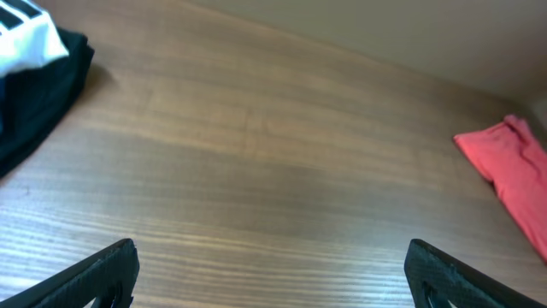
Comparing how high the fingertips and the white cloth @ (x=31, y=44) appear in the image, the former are lower.
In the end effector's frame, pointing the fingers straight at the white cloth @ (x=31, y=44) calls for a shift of 30 cm to the left and 5 cm up.
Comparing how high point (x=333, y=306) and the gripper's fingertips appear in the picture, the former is lower.
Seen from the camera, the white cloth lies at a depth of 34 cm.
